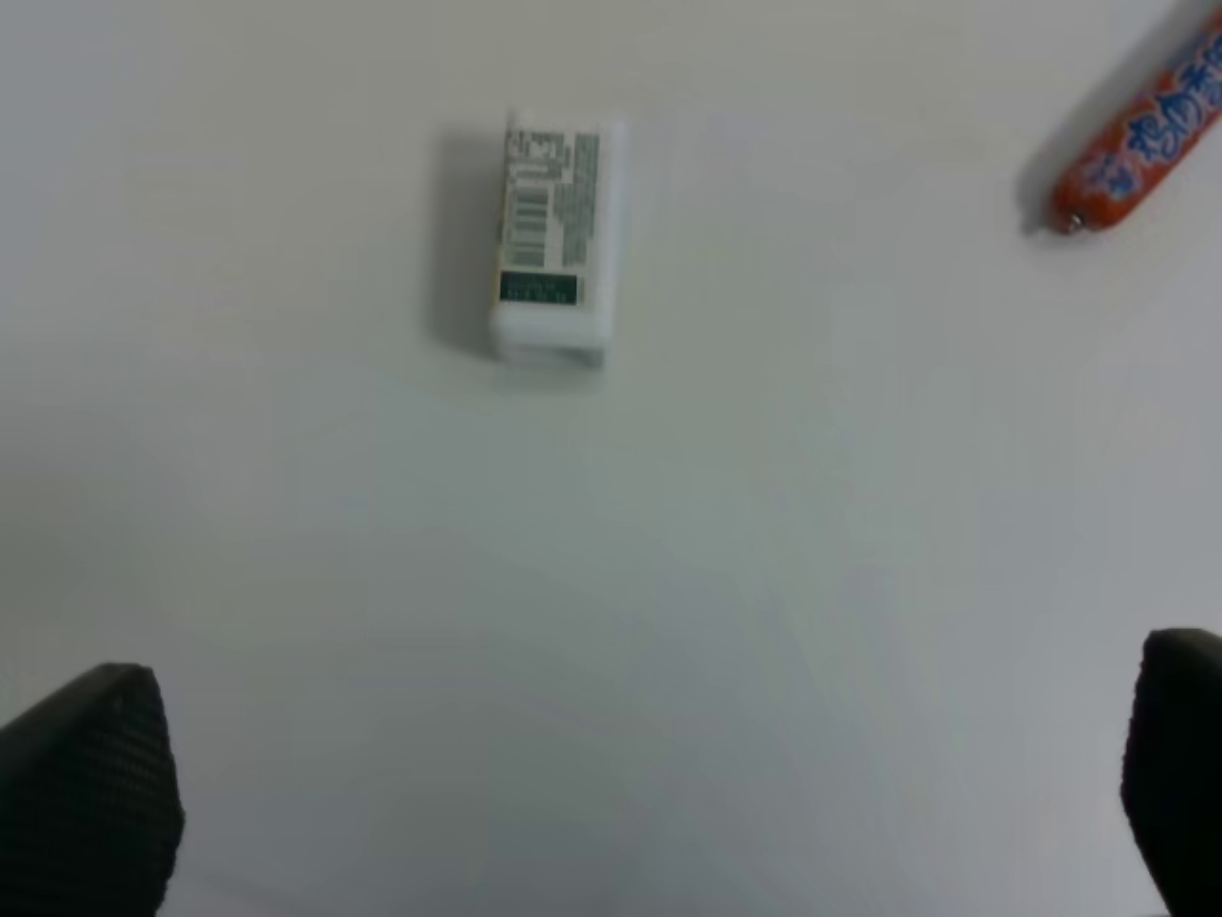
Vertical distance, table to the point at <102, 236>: 0.0 centimeters.
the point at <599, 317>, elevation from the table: 4.1 centimeters.
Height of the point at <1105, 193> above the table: 2.6 centimeters.
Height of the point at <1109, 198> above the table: 2.6 centimeters.
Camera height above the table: 39.6 centimeters.
